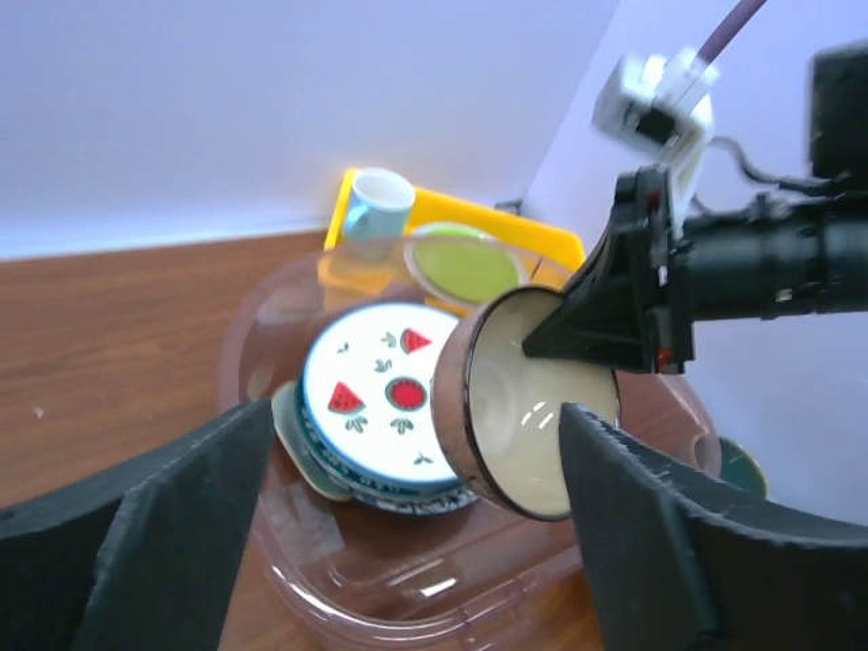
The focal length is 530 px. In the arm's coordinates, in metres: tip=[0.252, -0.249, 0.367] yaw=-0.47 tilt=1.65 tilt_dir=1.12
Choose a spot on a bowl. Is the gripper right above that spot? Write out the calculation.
Bowl: pixel (522, 408)
Where the gripper would land: (322, 632)
Gap right in the picture ≈ 0.099 m
Gap up in the picture ≈ 0.118 m
Picture right, in the arm's axes = (cos(yaw), sin(yaw)) = (cos(-0.47), sin(-0.47)) = (0.892, -0.453)
Picture up, in the arm's axes = (-sin(yaw), cos(yaw)) = (0.453, 0.892)
Move = gap right · picture right + gap up · picture up = 0.099 · (0.892, -0.453) + 0.118 · (0.453, 0.892) = (0.142, 0.060) m
Goal = tip + move = (0.252, -0.249) + (0.142, 0.060) = (0.394, -0.189) m
Length of the move = √(0.142² + 0.060²) = 0.154 m
Lined up (within 0.02 m)? 0.154 ≥ 0.02, so no
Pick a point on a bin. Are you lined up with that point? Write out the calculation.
Bin: pixel (407, 597)
Where the gripper would land: (322, 632)
Gap right in the picture ≈ 0.080 m
Gap up in the picture ≈ 0.078 m
Picture right, in the arm's axes = (cos(yaw), sin(yaw)) = (cos(-0.47), sin(-0.47)) = (0.892, -0.453)
Picture up, in the arm's axes = (-sin(yaw), cos(yaw)) = (0.453, 0.892)
Move = gap right · picture right + gap up · picture up = 0.080 · (0.892, -0.453) + 0.078 · (0.453, 0.892) = (0.107, 0.033) m
Goal = tip + move = (0.252, -0.249) + (0.107, 0.033) = (0.359, -0.216) m
Length of the move = √(0.107² + 0.033²) = 0.112 m
Lined up (within 0.02 m)? 0.112 ≥ 0.02, so no
